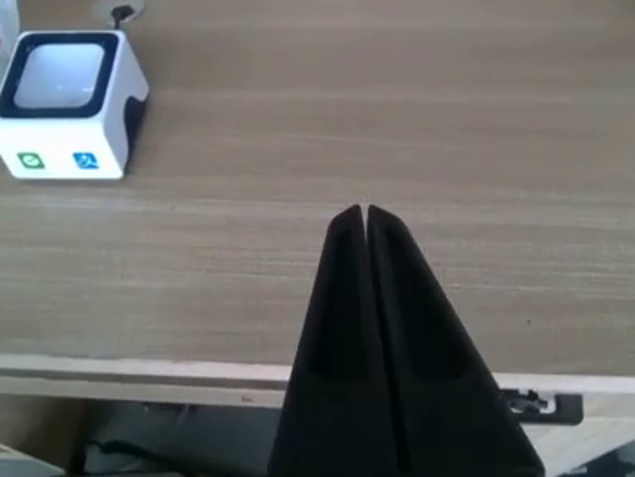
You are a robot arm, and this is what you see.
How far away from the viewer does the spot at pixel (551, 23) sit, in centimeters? Maybe 56.2cm.
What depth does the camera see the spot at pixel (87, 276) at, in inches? It's roughly 15.4in from the lens.
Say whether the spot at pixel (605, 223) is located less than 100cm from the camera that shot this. yes
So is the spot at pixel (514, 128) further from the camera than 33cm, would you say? yes
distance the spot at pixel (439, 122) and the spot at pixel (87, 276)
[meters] Best guess: 0.328m.
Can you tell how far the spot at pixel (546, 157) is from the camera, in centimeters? I'd say 45.3cm.
